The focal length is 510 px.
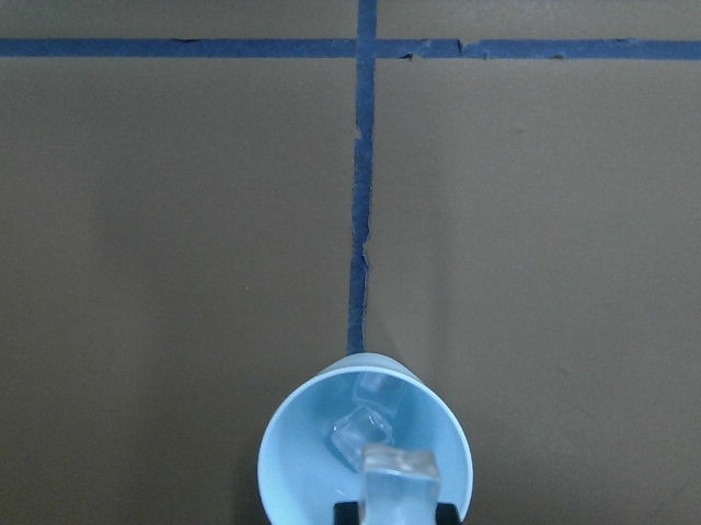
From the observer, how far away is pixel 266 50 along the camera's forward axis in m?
0.26

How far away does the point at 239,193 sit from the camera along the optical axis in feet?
0.87

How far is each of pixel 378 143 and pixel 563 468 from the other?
0.627ft

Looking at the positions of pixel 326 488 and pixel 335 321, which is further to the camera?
pixel 335 321

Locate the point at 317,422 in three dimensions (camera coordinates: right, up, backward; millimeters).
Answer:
(-17, -80, -250)

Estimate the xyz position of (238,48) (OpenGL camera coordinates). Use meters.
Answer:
(-0.059, 0.111, -0.264)

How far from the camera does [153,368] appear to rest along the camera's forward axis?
0.27m

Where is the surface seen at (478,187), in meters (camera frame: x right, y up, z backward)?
(0.064, 0.037, -0.258)

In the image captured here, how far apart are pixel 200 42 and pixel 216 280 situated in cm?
12.5

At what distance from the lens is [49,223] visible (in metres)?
0.27

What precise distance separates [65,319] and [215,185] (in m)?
0.11

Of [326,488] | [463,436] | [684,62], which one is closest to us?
[463,436]

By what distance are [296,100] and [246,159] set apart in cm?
4.0

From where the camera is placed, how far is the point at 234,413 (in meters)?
0.27

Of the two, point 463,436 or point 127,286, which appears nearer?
point 463,436

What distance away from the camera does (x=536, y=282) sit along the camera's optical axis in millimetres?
257

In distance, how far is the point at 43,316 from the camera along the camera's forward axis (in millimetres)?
271

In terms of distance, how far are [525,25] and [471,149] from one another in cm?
6.8

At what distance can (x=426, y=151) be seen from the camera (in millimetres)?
259

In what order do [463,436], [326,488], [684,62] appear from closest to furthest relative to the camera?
1. [463,436]
2. [326,488]
3. [684,62]

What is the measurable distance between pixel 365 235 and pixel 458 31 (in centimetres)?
11.4

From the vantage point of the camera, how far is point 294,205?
0.864 ft

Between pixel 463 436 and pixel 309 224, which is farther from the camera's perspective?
pixel 309 224
